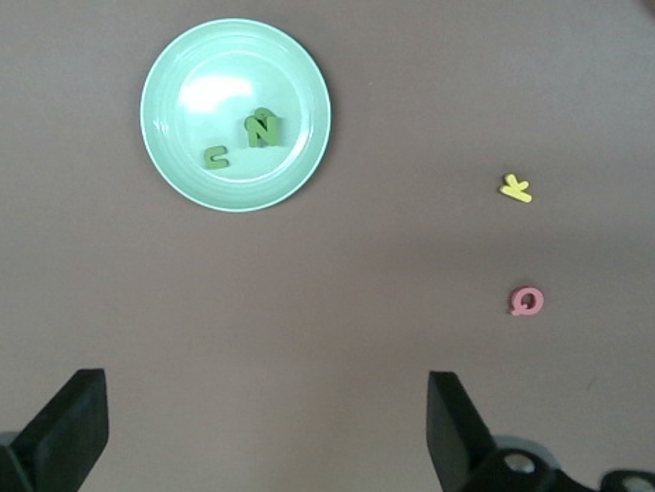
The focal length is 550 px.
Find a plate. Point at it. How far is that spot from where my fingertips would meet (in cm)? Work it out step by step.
Where the fingertips would meet: pixel (266, 401), depth ≈ 16.4 cm
Plate: pixel (200, 63), depth ≈ 57.6 cm
Forward = object depth − fingertip depth = 57.6 − 16.4 = 41.2 cm
Right of the fingertips ≈ -9.6 cm
Down from the fingertips ≈ -20.2 cm
Straight-line distance = √(forward² + right² + down²) = √(41.2² + (-9.6)² + (-20.2)²) = 46.9 cm
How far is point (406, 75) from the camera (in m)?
0.577
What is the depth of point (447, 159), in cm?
58.9
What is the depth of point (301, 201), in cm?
60.3
